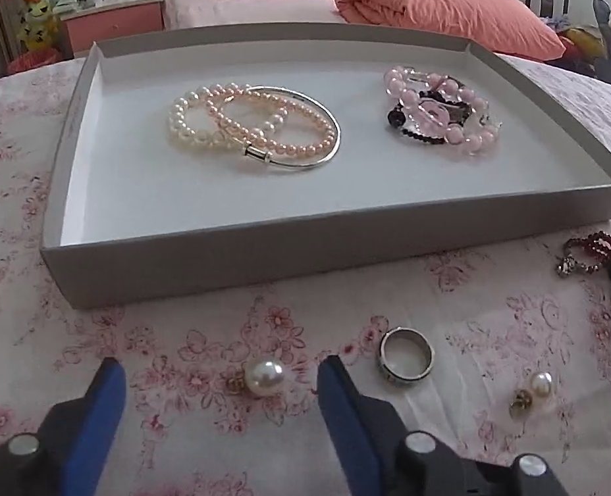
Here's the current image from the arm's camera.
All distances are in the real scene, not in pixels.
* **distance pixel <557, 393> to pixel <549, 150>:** 200 millimeters
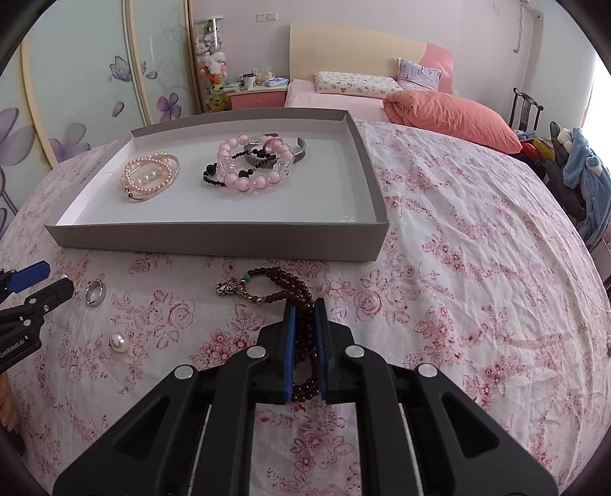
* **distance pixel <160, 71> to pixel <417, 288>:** 1951 millimeters
